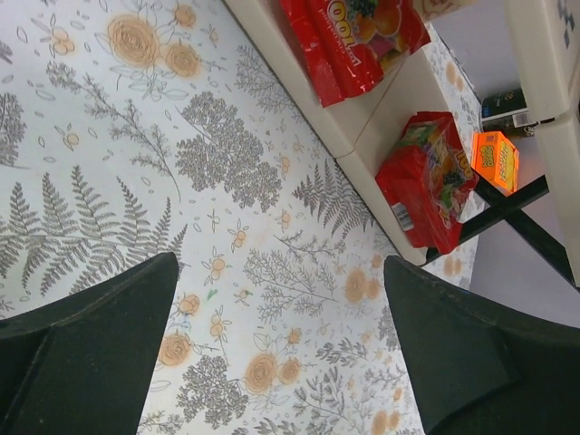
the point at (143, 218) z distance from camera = 28.4 centimeters
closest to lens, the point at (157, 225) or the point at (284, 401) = the point at (157, 225)
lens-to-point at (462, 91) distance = 68.4 centimeters
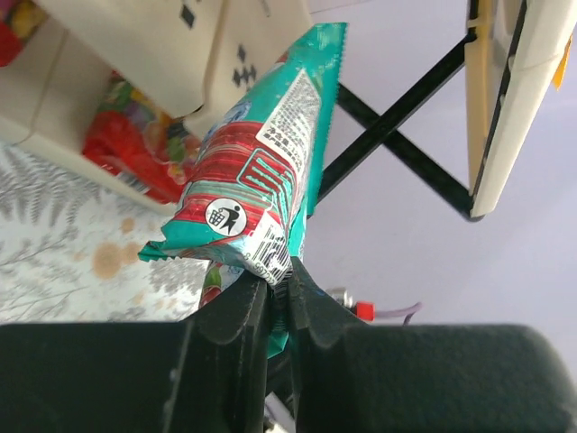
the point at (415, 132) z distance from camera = 69.9 centimeters
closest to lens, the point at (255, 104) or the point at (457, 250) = the point at (255, 104)
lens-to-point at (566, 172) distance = 59.7 centimeters
